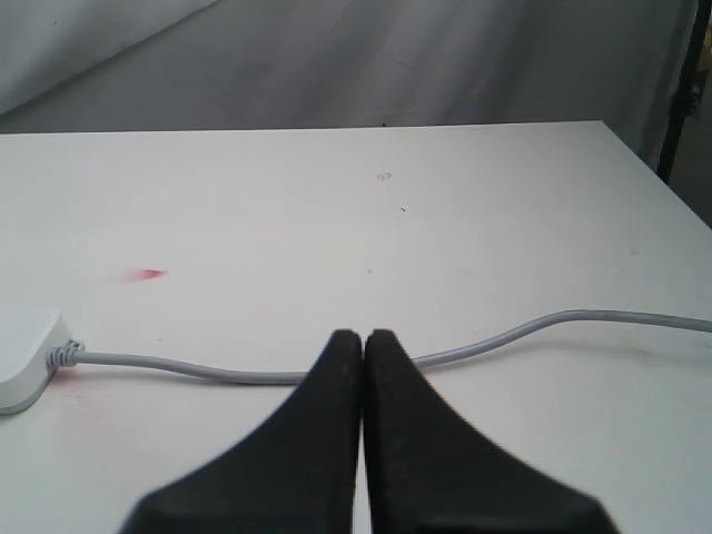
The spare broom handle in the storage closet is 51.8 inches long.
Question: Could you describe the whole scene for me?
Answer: A white tabletop with a few reddish marks stretches out in front of a dark gripper. A grey cable runs across it from a white object with rounded corners at the left edge. Behind the table hangs a grey, curtain-like backdrop, with a dark pole at the right.

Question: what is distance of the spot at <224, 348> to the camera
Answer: Approx. 36.9 cm

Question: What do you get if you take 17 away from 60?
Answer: 43

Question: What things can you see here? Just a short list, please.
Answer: White table, grey cable, white box-like object, dark gripper fingers, grey curtain-like backdrop

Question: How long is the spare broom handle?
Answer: 51.8 inches

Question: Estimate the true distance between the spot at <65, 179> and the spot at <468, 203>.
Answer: Approx. 41.0 cm

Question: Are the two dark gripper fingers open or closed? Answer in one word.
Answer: Closed

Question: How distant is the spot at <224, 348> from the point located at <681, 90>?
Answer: Approx. 86.0 cm

